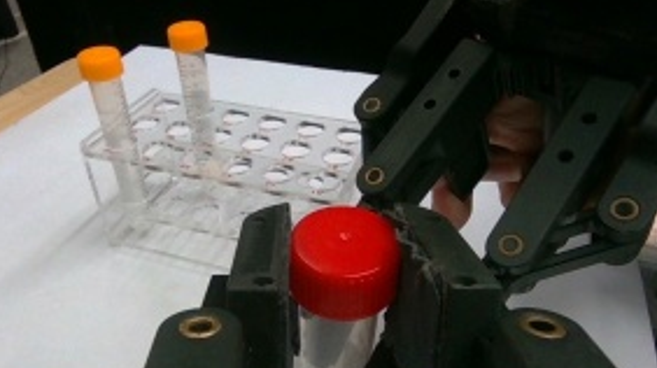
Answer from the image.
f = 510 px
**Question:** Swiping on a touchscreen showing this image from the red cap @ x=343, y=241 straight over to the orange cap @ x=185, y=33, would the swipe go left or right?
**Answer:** Left

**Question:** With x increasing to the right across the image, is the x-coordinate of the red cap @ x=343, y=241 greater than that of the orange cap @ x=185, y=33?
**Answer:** Yes

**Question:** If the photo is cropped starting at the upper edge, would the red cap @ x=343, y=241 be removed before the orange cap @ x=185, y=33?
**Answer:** No

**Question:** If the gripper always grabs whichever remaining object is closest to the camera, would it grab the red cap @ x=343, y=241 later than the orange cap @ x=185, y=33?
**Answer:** No

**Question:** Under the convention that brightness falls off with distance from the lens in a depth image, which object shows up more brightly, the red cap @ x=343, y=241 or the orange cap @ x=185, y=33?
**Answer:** The red cap

